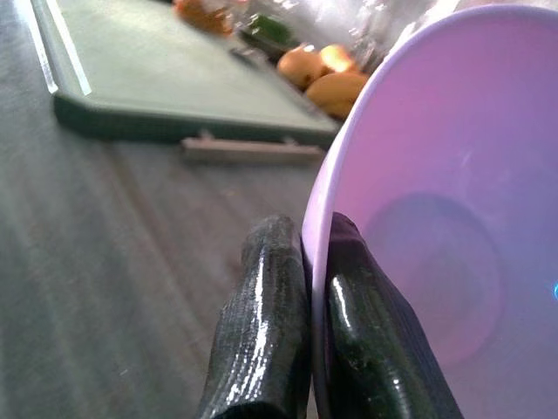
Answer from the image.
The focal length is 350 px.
Question: Could you estimate how far pixel 339,308 is from the camera? No need to be exact.
Answer: approx. 6 centimeters

Question: Estimate the true distance between pixel 459,205 and pixel 200,331. No need to be exact.
Answer: approx. 12 centimeters

Question: Ranking pixel 527,30 and pixel 98,321 by distance from the camera, which comes out farther?
Answer: pixel 98,321

